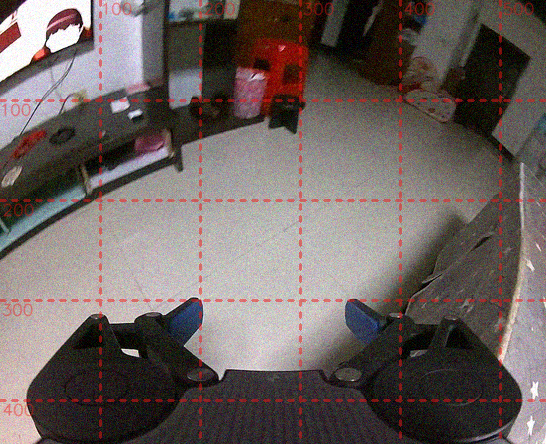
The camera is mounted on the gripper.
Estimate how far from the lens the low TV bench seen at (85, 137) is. 2.5 feet.
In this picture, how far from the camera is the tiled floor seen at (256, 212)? 3.7 feet.
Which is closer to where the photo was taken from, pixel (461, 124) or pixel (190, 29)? Pixel (190, 29).
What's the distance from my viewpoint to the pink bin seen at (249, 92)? 4.1 feet.
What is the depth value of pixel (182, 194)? 3.7 feet.
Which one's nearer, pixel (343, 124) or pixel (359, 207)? Pixel (359, 207).
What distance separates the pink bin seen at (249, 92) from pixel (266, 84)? 0.4 feet.
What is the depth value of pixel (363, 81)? 9.0 feet.
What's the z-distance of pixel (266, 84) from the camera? 4.2 feet.
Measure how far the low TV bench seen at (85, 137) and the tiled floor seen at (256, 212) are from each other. 2.8 feet.
